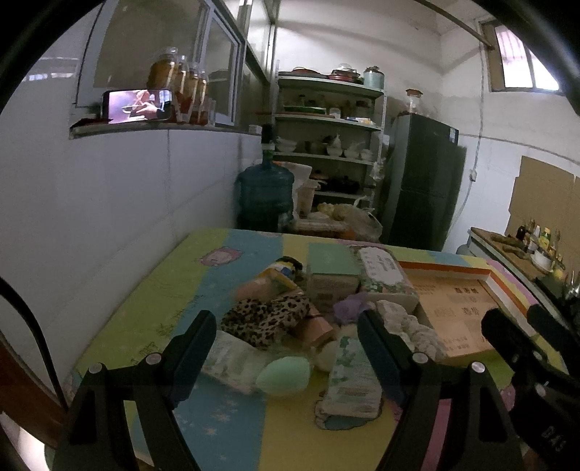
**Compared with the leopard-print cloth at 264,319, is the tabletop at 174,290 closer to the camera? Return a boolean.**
False

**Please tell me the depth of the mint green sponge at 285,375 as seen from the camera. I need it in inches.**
7.0in.

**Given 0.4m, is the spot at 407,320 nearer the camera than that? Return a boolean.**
True

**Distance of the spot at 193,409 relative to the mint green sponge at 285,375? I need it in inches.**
4.0in.

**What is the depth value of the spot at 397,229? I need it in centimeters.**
192.1cm.

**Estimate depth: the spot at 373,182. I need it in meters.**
1.901m.

